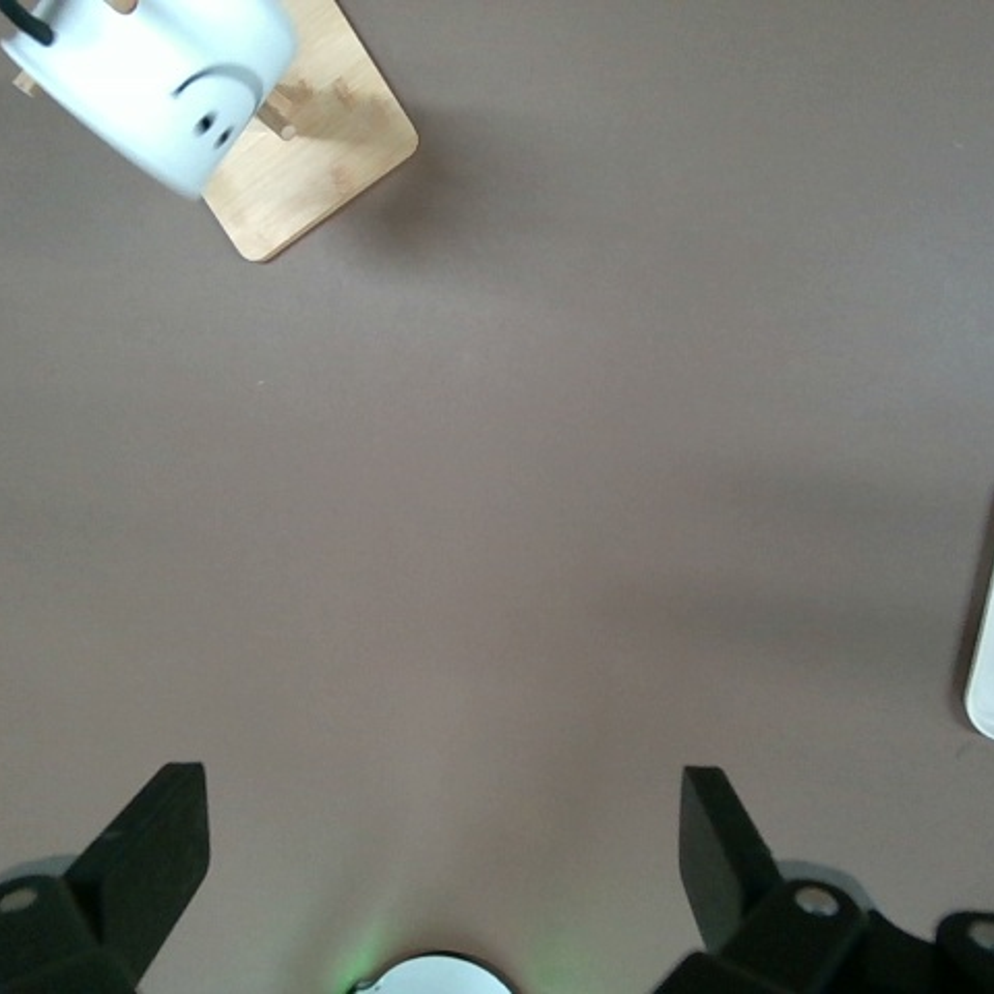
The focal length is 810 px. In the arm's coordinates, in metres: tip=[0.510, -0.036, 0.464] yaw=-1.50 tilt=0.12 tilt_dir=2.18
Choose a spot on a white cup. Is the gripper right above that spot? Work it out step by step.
White cup: at (168, 77)
Going straight down, the gripper lands at: (547, 493)
Gap right in the picture ≈ -0.136 m
Gap up in the picture ≈ 0.211 m
Picture right, in the arm's axes = (cos(yaw), sin(yaw)) = (cos(-1.50), sin(-1.50)) = (0.071, -0.997)
Picture up, in the arm's axes = (-sin(yaw), cos(yaw)) = (0.997, 0.071)
Move = gap right · picture right + gap up · picture up = -0.136 · (0.071, -0.997) + 0.211 · (0.997, 0.071) = (0.201, 0.151) m
New position = tip + move = (0.510, -0.036) + (0.201, 0.151) = (0.711, 0.115) m
Distance to move = √(0.201² + 0.151²) = 0.251 m
Lined up (within 0.02 m)? 0.251 ≥ 0.02, so no
